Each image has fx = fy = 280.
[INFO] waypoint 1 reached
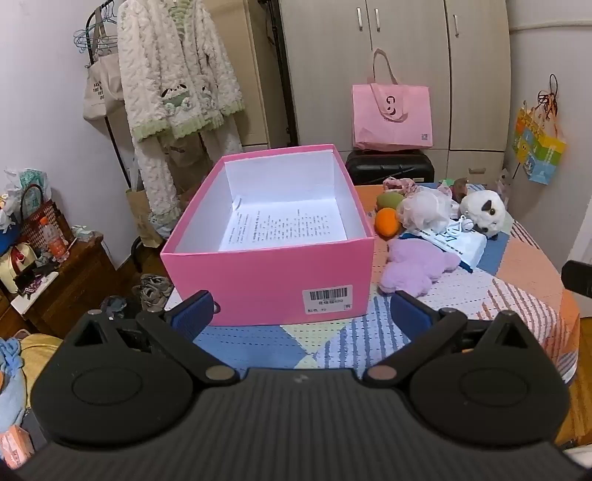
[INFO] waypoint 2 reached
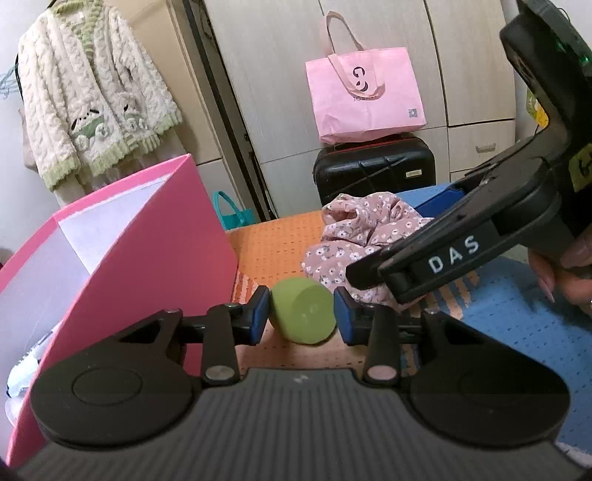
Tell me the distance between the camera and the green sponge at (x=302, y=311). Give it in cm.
14.5 centimeters.

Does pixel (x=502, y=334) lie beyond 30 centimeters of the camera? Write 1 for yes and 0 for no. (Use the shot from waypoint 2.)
0

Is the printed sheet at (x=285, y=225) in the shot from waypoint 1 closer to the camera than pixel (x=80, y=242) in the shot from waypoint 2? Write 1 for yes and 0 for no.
0

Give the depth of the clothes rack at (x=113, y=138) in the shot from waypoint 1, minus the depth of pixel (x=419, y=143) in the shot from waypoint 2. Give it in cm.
46.3 centimeters.

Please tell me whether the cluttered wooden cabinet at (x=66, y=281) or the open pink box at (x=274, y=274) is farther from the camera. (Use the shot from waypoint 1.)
The cluttered wooden cabinet.

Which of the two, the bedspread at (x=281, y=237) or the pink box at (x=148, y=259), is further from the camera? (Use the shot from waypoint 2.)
The bedspread.

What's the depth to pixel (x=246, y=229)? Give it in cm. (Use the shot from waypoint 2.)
29.9 centimeters.

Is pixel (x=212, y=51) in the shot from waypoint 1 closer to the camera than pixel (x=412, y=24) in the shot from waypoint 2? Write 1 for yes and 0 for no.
0

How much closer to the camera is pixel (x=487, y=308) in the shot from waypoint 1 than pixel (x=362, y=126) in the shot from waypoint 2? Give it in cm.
45.8 centimeters.

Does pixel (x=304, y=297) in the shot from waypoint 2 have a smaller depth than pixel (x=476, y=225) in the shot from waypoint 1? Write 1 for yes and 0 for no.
1

